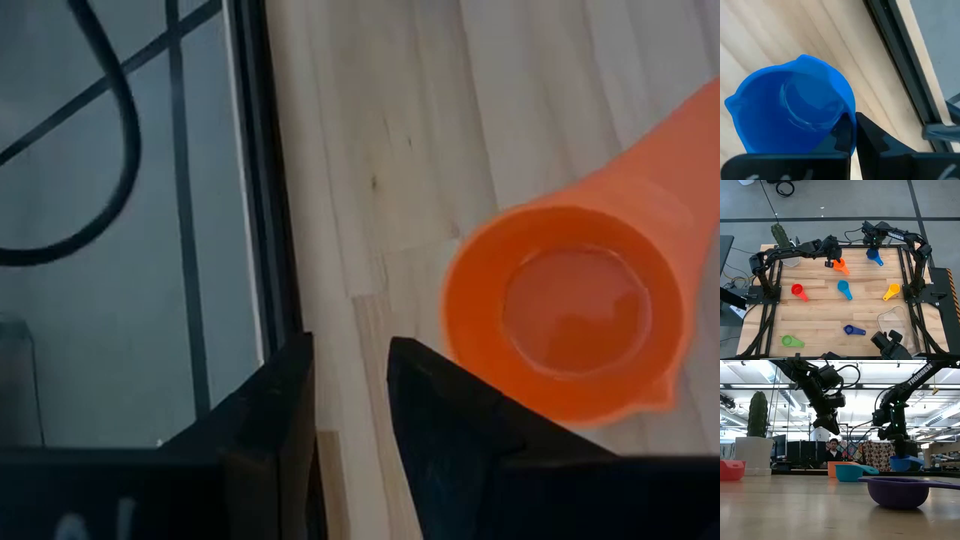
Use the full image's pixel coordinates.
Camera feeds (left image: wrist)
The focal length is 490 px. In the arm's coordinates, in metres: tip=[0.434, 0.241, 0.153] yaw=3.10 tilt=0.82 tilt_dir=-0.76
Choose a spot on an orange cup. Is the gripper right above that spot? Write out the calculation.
Orange cup: pixel (583, 306)
Where the gripper would land: (544, 354)
Error right in the image ≈ 0.018 m
Error up in the image ≈ 0.021 m
Image right, in the arm's axes = (cos(yaw), sin(yaw)) = (cos(3.10), sin(3.10)) = (-0.999, 0.042)
Image up, in the arm's axes = (-sin(yaw), cos(yaw)) = (-0.042, -0.999)
Move = error right * image right + error up * image up = 0.018 * (-0.999, 0.042) + 0.021 * (-0.042, -0.999) = (-0.019, -0.020) m
New position = tip + move = (0.434, 0.241) + (-0.019, -0.020) = (0.415, 0.221) m
Distance to move = sqrt((-0.019)^2 + (-0.020)^2) = 0.028 m
Lined up (within 0.02 m)? 0.028 >= 0.02, so no
